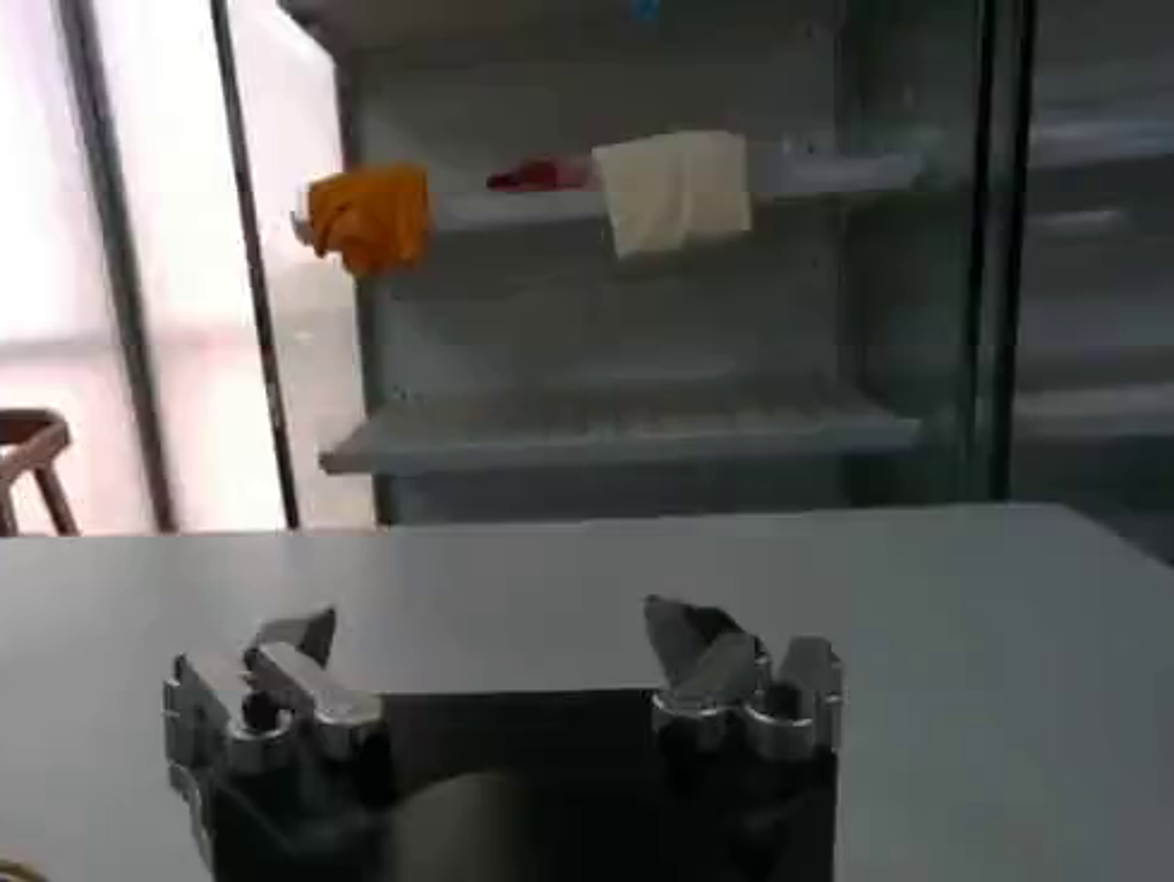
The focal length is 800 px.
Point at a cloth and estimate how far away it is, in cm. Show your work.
Location: (672, 176)
Edges: (607, 204), (746, 178)
Apparent size = √((746 − 607)² + (204 − 178)²) = 141 px
True size ≈ 18.8 cm
Distance from the camera = focal length × true size ÷ apparent size = 800 × 18.8 ÷ 141 = 106.7 cm
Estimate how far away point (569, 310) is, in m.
1.502
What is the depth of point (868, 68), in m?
1.295
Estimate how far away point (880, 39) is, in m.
1.261
